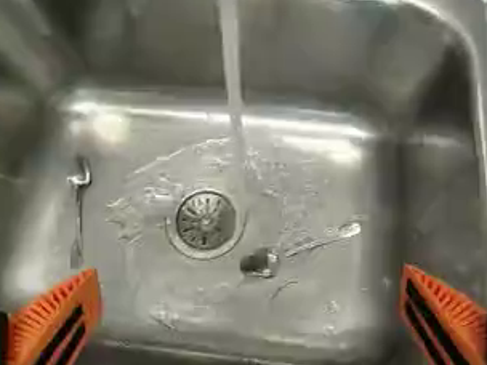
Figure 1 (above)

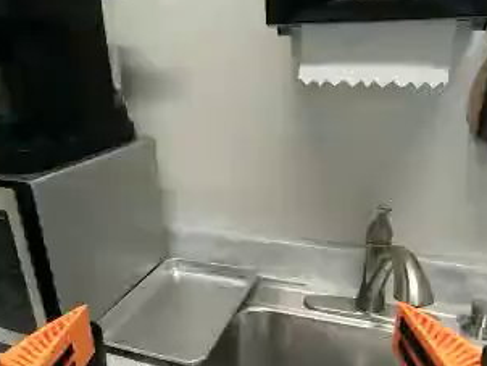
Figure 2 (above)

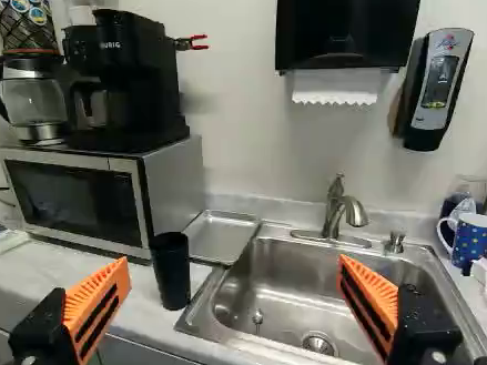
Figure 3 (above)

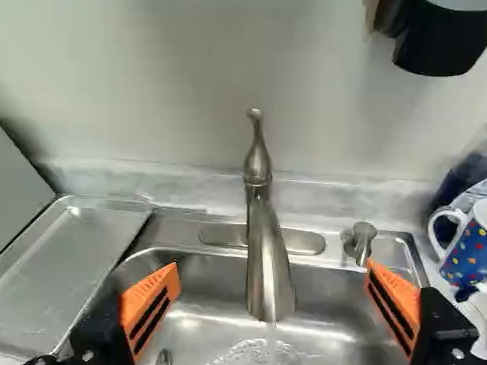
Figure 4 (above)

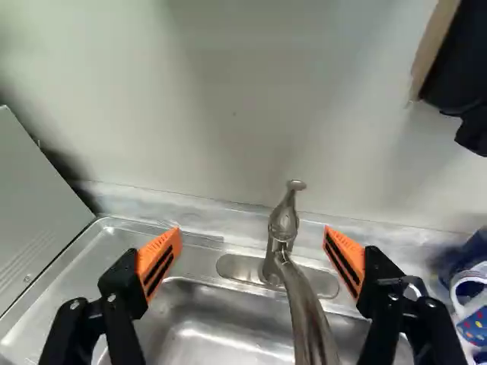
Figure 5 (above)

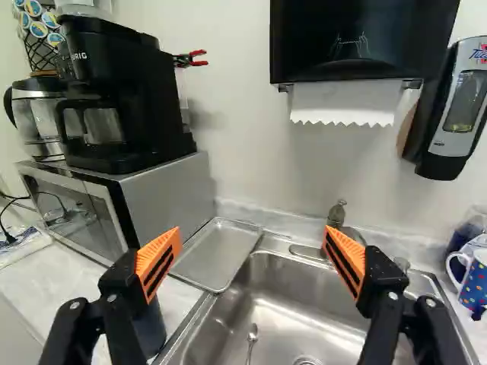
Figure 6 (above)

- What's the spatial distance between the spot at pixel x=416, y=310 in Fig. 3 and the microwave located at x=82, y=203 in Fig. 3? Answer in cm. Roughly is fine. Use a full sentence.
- The direct distance between the spot at pixel x=416, y=310 in Fig. 3 and the microwave located at x=82, y=203 in Fig. 3 works out to 82 cm.
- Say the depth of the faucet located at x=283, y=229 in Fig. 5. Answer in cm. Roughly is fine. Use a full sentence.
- Along the camera's viewing axis, the faucet located at x=283, y=229 in Fig. 5 is 28 cm out.
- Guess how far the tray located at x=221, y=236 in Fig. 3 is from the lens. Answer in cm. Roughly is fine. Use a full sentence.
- The tray located at x=221, y=236 in Fig. 3 lies at roughly 91 cm from the camera.
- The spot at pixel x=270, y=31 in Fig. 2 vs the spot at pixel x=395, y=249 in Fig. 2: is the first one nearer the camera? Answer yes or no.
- no
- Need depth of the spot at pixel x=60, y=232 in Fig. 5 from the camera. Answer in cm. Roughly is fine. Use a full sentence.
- Along the camera's viewing axis, the spot at pixel x=60, y=232 in Fig. 5 is 40 cm out.
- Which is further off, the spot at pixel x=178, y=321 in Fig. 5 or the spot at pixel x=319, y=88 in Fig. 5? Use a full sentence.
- In terms of distance to the camera, between the spot at pixel x=178, y=321 in Fig. 5 and the spot at pixel x=319, y=88 in Fig. 5 the larger belongs to the spot at pixel x=178, y=321 in Fig. 5.
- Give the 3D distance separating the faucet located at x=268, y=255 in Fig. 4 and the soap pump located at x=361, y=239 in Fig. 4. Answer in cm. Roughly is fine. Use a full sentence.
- The real-world distance between the faucet located at x=268, y=255 in Fig. 4 and the soap pump located at x=361, y=239 in Fig. 4 is approximately 27 cm.
